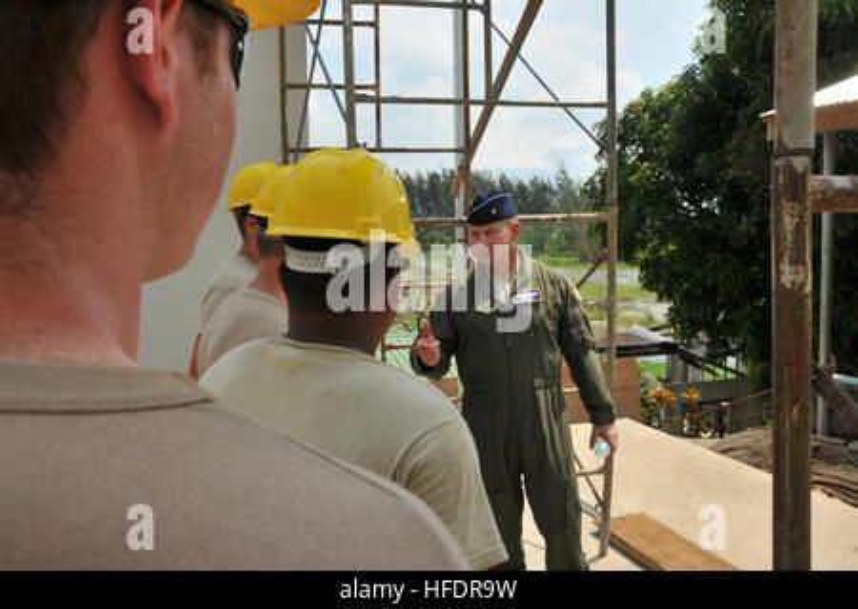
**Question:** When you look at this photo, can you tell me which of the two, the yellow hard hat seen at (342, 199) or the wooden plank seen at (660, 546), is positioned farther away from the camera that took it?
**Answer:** wooden plank

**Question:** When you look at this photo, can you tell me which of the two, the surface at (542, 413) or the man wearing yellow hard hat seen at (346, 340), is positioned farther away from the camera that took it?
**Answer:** surface at (542, 413)

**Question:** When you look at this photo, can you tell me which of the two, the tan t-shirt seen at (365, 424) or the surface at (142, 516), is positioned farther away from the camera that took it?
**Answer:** tan t-shirt seen at (365, 424)

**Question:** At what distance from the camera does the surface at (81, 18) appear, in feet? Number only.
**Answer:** 3.4

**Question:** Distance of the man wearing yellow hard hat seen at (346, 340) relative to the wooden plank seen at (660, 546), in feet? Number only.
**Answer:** 6.6

